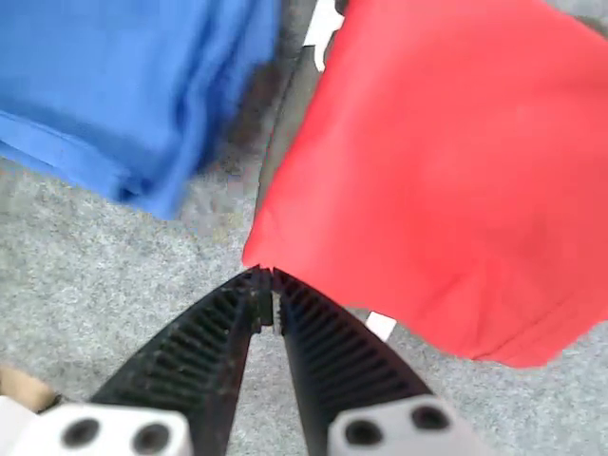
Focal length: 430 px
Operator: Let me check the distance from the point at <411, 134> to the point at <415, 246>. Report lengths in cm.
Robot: around 4.7 cm
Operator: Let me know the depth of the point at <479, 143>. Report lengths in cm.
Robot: around 16.9 cm
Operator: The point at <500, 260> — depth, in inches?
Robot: around 7.3 in
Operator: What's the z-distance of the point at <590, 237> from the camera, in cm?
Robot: around 17.6 cm
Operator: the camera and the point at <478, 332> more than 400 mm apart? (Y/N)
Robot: N
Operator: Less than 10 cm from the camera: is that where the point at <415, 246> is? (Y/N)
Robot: N
